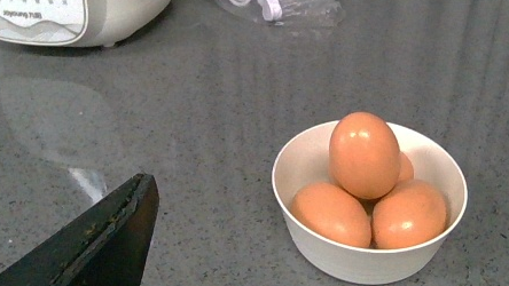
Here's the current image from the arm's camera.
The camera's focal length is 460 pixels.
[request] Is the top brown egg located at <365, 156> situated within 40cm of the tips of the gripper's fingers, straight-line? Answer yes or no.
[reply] yes
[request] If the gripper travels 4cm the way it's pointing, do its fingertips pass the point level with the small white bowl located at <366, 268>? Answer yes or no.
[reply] no
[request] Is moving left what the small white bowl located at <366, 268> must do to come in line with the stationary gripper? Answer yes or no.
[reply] yes
